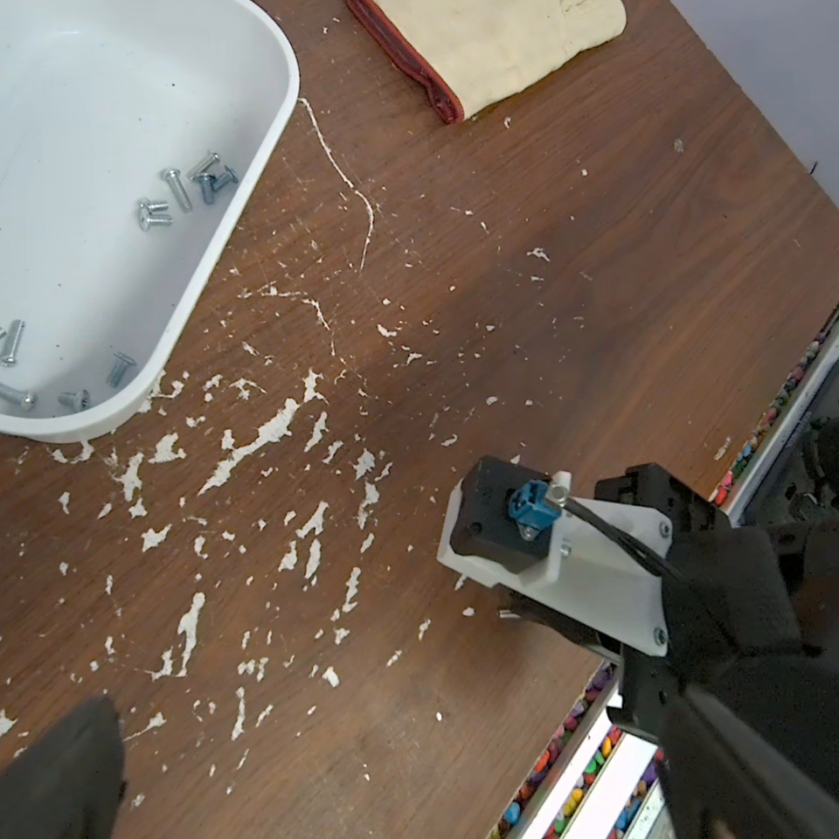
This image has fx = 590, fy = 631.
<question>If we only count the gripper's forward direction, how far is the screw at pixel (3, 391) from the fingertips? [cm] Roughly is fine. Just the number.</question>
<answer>18</answer>
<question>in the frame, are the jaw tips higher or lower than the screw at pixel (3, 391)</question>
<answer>lower</answer>
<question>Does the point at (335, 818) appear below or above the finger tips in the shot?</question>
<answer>below</answer>
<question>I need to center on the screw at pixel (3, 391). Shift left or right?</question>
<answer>left</answer>
